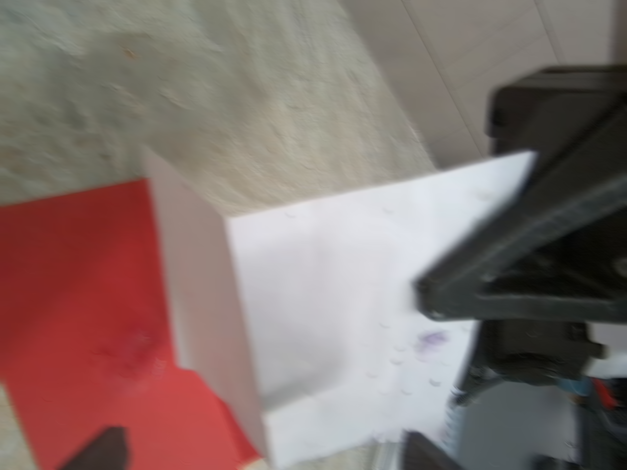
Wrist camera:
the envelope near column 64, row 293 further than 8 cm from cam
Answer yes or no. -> yes
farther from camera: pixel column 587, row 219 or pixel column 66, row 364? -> pixel column 66, row 364
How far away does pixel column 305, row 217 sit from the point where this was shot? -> 8.3 cm
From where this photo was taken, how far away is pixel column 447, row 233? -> 10.1 cm
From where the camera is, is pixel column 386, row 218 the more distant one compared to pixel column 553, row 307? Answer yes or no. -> no
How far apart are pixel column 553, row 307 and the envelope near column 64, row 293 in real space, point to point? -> 24.0 cm
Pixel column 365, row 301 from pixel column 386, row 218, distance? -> 2.5 cm
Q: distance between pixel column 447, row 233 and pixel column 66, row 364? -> 21.1 cm
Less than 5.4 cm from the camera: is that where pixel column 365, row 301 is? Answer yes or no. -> no
